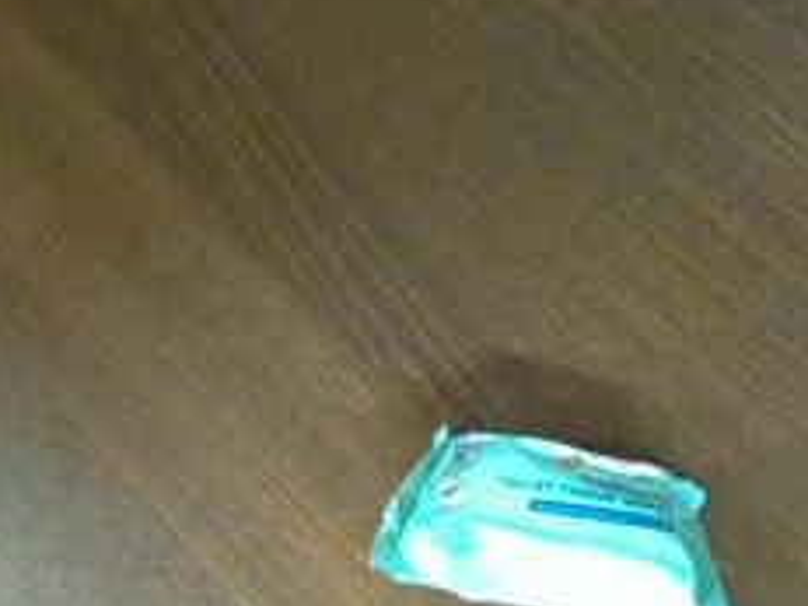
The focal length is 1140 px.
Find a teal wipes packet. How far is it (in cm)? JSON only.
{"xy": [547, 527], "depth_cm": 39.0}
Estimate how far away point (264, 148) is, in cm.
49.7
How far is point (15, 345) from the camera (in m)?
0.482
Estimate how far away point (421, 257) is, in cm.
47.5
